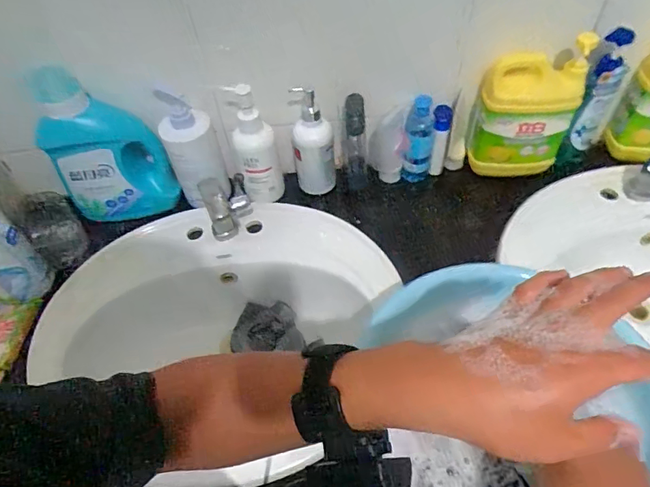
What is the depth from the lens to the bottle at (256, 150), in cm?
76.3
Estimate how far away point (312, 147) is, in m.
0.751
